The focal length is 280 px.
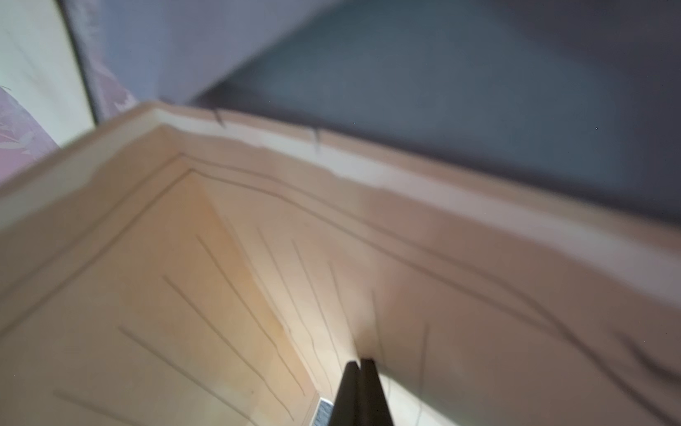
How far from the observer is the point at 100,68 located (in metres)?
0.09

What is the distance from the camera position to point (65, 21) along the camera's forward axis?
0.285 feet

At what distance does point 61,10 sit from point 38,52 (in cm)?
5.7

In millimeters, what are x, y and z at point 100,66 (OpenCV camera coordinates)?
(-74, -42, 92)

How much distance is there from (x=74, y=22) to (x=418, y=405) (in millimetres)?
149

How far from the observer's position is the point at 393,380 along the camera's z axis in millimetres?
89

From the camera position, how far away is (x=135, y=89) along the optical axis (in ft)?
0.28

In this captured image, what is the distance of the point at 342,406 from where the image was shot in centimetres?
7.1

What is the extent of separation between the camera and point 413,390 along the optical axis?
0.278 ft

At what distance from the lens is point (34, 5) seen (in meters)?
0.09

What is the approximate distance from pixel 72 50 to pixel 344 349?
0.13m

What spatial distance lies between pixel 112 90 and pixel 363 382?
118 millimetres

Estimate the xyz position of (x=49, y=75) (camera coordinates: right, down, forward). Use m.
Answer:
(-0.128, -0.056, 0.131)

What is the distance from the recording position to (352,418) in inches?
2.66

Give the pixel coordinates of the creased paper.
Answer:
[174,319]
